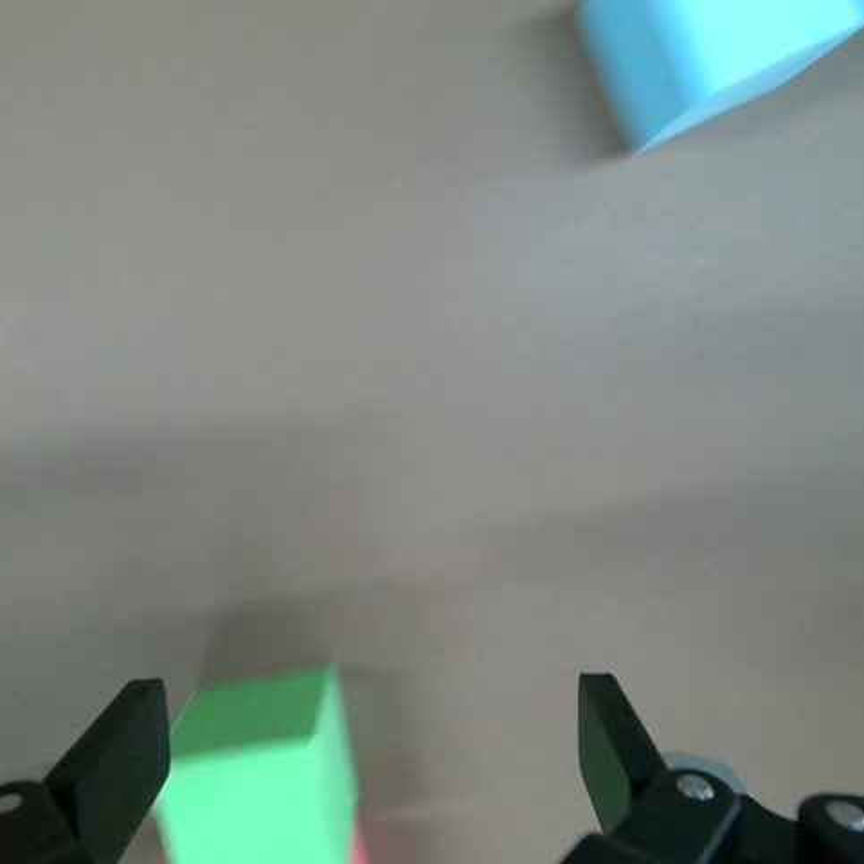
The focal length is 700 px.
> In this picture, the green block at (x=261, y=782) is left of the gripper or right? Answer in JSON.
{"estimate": "left"}
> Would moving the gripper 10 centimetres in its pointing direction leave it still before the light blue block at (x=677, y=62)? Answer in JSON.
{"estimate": false}
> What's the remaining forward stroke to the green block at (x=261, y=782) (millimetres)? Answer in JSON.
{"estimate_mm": 68}
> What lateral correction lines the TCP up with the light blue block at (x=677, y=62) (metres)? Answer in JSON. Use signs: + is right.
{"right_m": 0.094}
